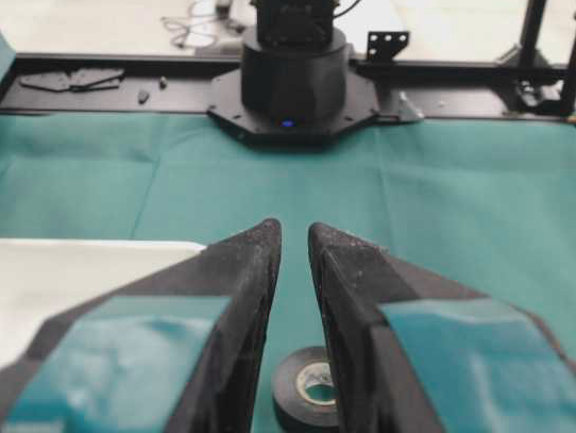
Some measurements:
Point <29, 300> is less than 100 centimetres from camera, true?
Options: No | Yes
Yes
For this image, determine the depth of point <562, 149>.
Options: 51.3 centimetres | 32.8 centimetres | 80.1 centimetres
80.1 centimetres
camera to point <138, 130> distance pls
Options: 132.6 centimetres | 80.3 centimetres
80.3 centimetres
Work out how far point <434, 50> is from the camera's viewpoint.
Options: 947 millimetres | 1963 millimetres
1963 millimetres
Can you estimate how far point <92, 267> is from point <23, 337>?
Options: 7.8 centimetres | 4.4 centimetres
7.8 centimetres
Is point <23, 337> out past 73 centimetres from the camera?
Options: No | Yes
No
